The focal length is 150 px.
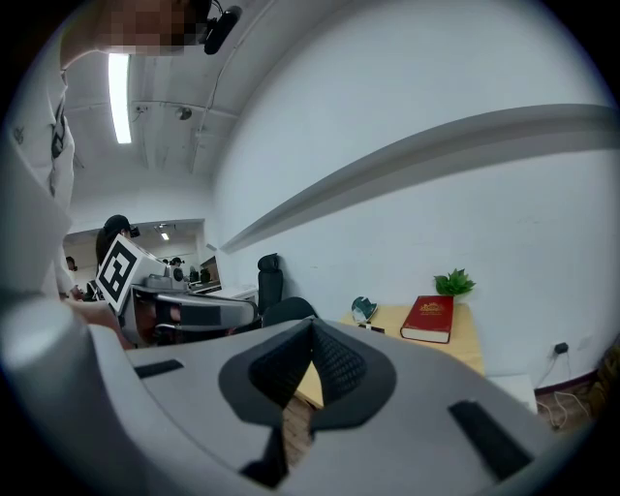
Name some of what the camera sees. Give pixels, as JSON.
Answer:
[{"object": "pen holder", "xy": [373, 328]}]

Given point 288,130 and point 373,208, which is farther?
point 288,130

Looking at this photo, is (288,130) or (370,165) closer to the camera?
(370,165)

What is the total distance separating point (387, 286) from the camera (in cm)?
74.6

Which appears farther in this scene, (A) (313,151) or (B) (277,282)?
(B) (277,282)

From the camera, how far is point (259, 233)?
165.6 cm

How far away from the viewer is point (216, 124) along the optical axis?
4.877 feet

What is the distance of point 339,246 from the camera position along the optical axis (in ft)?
3.074

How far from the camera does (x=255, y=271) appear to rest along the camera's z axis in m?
1.888

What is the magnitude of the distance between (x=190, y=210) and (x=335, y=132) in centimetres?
308.7

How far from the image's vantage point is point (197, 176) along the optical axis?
2458 millimetres

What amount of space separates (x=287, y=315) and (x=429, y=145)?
52.55 inches

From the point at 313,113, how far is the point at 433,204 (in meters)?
0.863

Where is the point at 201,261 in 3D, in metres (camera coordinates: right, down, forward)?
(-4.717, 0.569, 5.281)

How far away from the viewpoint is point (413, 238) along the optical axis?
633mm

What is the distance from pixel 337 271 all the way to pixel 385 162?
2.336ft

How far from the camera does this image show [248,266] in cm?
203.2

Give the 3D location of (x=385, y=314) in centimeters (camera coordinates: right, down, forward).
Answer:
(36.3, 33.7, 65.9)
